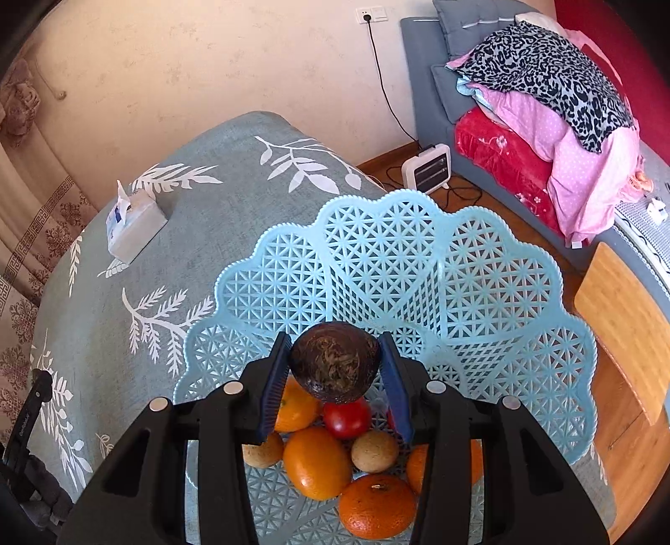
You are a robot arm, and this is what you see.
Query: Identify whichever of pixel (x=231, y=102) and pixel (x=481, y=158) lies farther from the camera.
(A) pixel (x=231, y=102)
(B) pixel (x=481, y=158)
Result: (B) pixel (x=481, y=158)
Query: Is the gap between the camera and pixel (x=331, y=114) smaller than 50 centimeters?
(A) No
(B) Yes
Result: (A) No
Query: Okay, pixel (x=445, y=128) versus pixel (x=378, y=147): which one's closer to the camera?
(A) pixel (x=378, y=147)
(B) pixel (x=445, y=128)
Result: (B) pixel (x=445, y=128)
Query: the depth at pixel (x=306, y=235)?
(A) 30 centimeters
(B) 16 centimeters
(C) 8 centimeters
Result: (B) 16 centimeters
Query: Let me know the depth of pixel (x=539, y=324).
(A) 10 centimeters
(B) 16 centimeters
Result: (A) 10 centimeters
